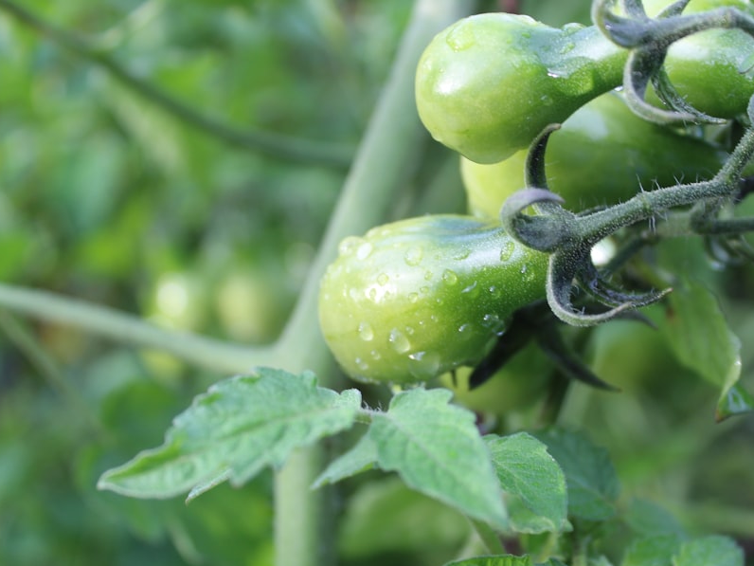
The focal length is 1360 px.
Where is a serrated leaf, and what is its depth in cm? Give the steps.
Pixel: (235, 433)
Endpoints: (100, 488), (358, 392)
Apparent span = √((358 − 100)² + (488 − 392)²) = 275 px
Physical span ≈ 4.0 cm
Distance = focal length × physical span ÷ apparent span = 1360 × 4.0 ÷ 275 = 19.8 cm
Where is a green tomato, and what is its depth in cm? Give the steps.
Pixel: (598, 160)
Endpoints: (465, 181), (721, 149)
Apparent span = √((721 − 465)² + (181 − 149)²) = 258 px
Physical span ≈ 4.6 cm
Distance = focal length × physical span ÷ apparent span = 1360 × 4.6 ÷ 258 = 24.2 cm
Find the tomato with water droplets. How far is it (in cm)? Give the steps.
Pixel: (423, 297)
Endpoints: (323, 331), (547, 255)
Apparent span = √((547 − 323)² + (331 − 255)²) = 237 px
Physical span ≈ 4.0 cm
Distance = focal length × physical span ÷ apparent span = 1360 × 4.0 ÷ 237 = 23.0 cm
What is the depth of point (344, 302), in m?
0.23
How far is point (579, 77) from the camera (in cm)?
22.4
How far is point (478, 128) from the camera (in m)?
0.22
